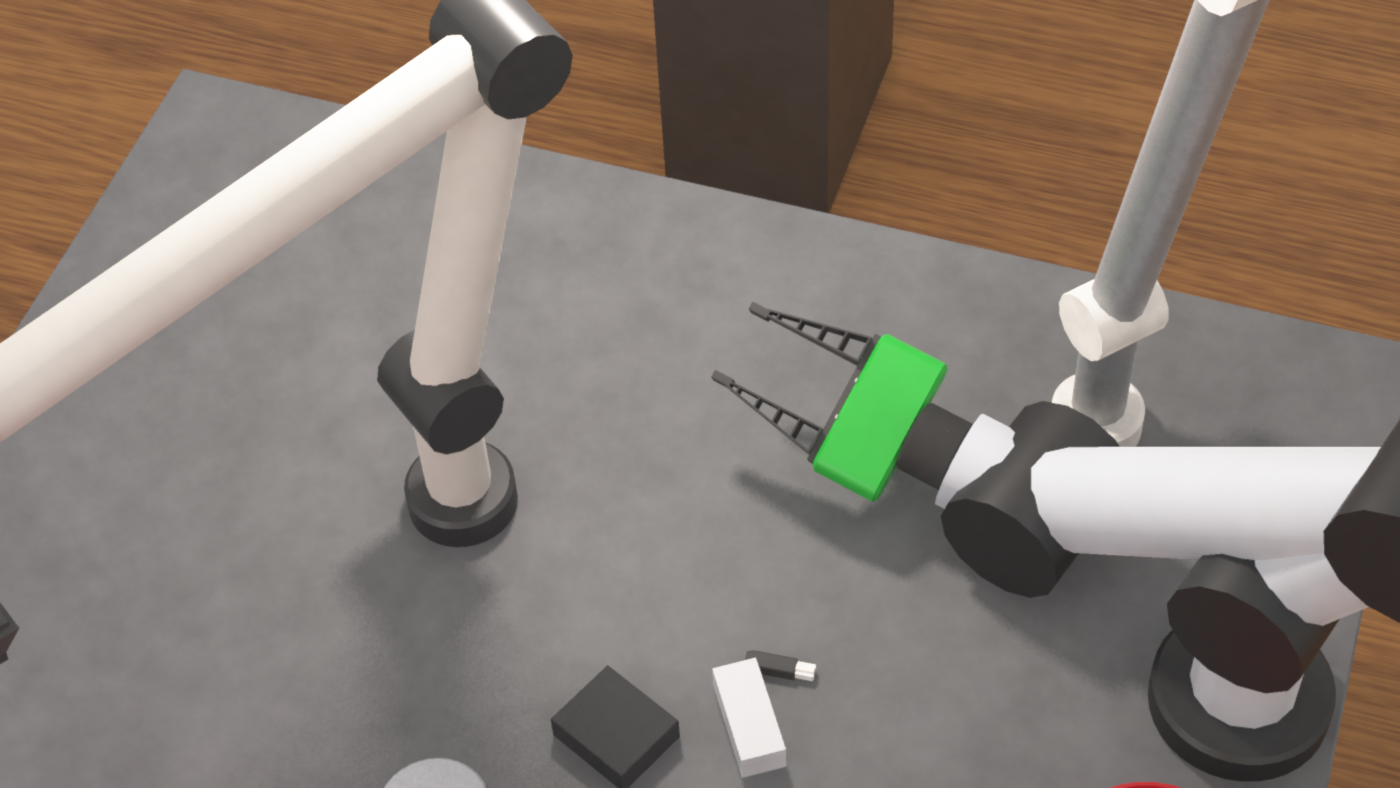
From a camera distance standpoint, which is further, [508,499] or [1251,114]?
[1251,114]

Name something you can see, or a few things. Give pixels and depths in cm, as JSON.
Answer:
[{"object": "plug", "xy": [782, 666], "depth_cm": 190.7}, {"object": "box", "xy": [615, 728], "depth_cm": 186.2}]

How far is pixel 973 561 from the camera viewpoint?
76.16 inches

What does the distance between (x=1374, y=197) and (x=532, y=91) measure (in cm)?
172.8

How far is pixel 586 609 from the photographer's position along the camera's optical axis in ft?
6.433

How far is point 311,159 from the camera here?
5.322ft

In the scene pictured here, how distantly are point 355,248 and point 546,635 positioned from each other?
0.462 metres

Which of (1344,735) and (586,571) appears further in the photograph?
(1344,735)

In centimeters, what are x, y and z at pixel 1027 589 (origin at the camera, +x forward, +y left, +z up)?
(191.3, -26.1, -15.6)

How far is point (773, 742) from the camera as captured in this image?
6.065ft

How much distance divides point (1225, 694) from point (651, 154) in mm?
1548

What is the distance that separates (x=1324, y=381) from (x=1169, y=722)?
1.292 ft

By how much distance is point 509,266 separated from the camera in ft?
7.174

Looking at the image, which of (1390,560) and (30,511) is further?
(30,511)

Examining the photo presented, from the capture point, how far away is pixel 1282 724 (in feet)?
6.016

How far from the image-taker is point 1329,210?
3079 mm

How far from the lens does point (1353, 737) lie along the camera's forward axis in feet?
8.594

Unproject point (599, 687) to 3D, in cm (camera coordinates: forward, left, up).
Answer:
(188.4, 7.9, -23.1)
